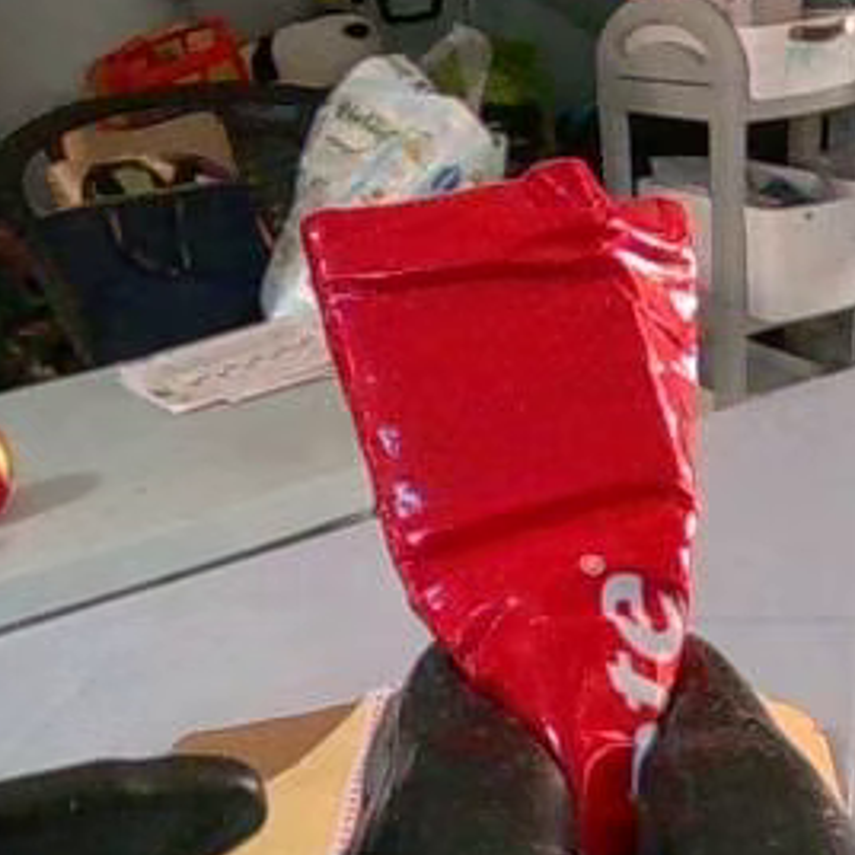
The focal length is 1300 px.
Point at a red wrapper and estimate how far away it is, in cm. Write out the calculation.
Position in the image: (524, 467)
Endpoints: (401, 579), (697, 515)
Span in pixels = √((697 − 401)² + (579 − 515)²) = 303 px
Physical span ≈ 2.1 cm
Distance from the camera = focal length × physical span / span in pixels = 1300 × 2.1 / 303 = 9.0 cm
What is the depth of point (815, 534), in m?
0.440
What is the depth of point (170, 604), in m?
0.433
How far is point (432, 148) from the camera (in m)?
1.596
